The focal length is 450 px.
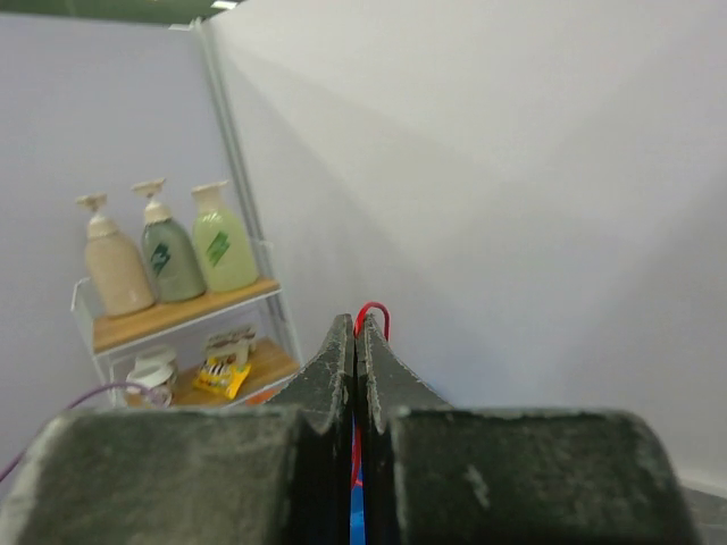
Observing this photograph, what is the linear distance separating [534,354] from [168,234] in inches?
26.69

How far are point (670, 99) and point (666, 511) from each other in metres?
0.709

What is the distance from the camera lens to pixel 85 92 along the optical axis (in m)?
0.803

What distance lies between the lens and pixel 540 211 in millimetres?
722

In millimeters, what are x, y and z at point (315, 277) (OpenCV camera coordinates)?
(-112, 11, 1082)

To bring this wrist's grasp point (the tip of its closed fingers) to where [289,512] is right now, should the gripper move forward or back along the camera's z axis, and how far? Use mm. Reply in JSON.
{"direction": "back", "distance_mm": 115}

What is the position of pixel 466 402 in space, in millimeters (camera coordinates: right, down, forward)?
(224, 276, 946)

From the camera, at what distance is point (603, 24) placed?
58.9 cm

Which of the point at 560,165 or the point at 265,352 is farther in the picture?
the point at 265,352

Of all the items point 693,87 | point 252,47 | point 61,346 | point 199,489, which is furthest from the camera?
point 252,47

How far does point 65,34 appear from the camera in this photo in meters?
0.778

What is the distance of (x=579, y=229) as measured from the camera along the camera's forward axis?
2.278ft

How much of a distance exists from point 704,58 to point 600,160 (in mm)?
161

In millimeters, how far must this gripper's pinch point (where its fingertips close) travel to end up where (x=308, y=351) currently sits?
1078

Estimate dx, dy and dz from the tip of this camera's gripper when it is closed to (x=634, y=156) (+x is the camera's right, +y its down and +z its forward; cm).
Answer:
(38.6, -18.3, 46.9)

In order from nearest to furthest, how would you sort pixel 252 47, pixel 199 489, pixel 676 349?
pixel 199 489
pixel 676 349
pixel 252 47

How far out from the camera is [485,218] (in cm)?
77.9

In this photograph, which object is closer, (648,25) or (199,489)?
(199,489)

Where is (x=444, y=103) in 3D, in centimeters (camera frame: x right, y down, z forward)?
(14.1, -28.8, 75.2)

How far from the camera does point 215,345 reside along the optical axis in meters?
0.858

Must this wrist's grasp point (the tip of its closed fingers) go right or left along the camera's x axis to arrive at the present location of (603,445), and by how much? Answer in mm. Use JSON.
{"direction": "right", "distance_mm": 20}

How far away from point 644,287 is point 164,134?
93.0 centimetres

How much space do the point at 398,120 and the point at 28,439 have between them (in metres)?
0.851

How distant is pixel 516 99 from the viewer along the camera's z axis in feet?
2.242

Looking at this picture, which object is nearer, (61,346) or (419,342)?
(61,346)

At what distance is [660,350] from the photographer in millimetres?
686

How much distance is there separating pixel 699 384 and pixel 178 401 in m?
0.838
